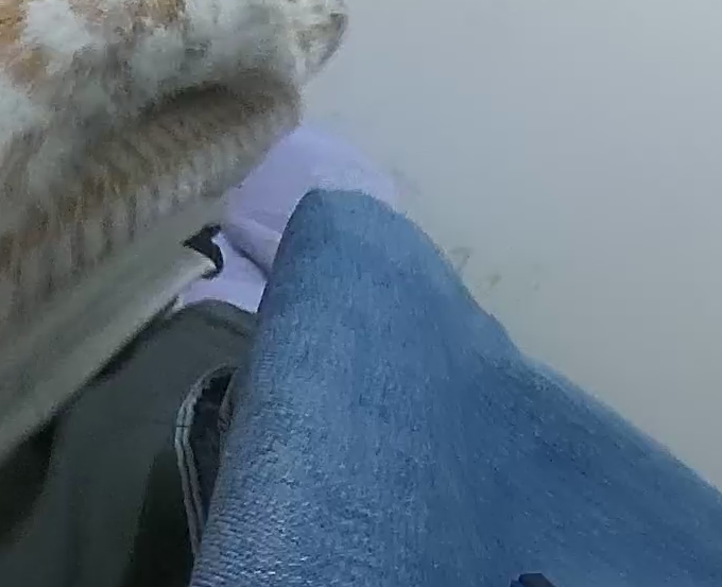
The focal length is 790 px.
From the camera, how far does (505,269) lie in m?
1.107

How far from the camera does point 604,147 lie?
1.041 meters

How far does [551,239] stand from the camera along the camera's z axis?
108.5cm

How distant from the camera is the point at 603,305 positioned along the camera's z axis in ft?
3.592

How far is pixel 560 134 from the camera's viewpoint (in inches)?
41.19

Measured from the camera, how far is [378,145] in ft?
3.586

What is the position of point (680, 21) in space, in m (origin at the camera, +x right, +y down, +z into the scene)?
(0.426, -0.381, 0.979)

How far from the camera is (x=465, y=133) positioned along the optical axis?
1.068m

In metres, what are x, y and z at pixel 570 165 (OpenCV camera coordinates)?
(0.283, -0.180, 1.054)

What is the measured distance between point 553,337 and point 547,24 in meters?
0.441

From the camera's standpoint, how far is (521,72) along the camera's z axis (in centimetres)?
103.4

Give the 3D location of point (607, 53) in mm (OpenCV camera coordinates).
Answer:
(328, -331, 1008)

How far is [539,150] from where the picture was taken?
41.62 inches

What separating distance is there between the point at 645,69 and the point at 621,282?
0.302 meters
